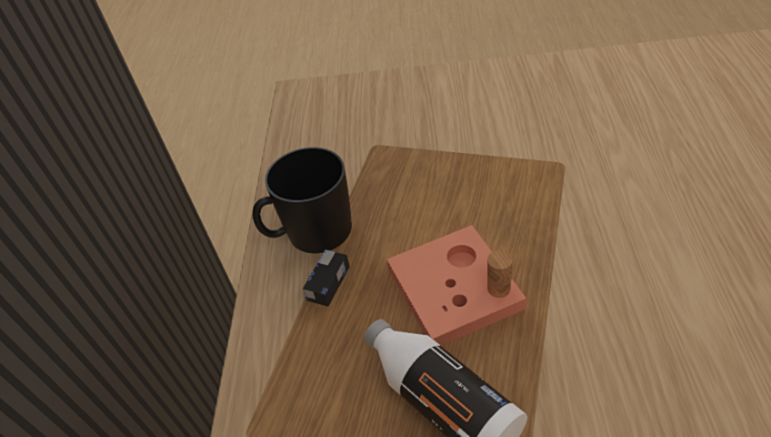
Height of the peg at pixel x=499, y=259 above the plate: 0.051 metres
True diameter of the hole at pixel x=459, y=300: 0.017 metres
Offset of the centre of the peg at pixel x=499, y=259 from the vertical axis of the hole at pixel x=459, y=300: 0.047 metres
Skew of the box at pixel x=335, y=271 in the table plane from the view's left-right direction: 68°
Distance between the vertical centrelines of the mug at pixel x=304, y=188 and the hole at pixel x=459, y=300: 0.223 metres
